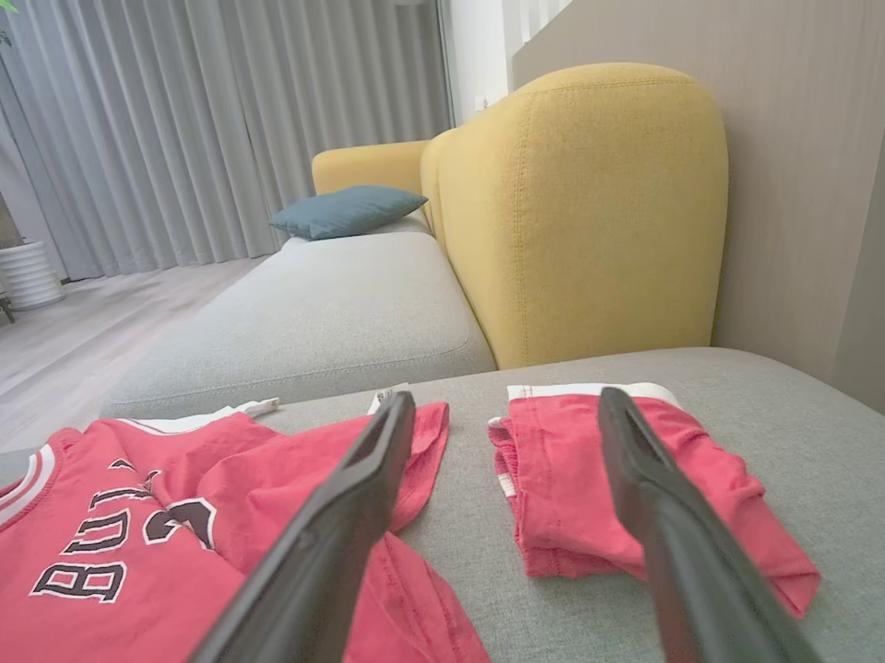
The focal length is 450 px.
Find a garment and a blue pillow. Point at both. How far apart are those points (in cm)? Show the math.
Garment: pixel (575, 541), depth ≈ 20.8 cm
Blue pillow: pixel (346, 213), depth ≈ 160.2 cm
Difference across the image ≈ 85.6 cm
Depth difference = 160.2 − 20.8 = 139.4 cm
Distance = √(difference across the image² + depth difference²) = √(85.6² + 139.4²) = 163.6 cm
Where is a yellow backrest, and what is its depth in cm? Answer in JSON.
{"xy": [584, 178], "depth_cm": 52.2}
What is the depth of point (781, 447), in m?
0.33
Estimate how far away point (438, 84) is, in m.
3.25
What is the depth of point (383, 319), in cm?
70.7
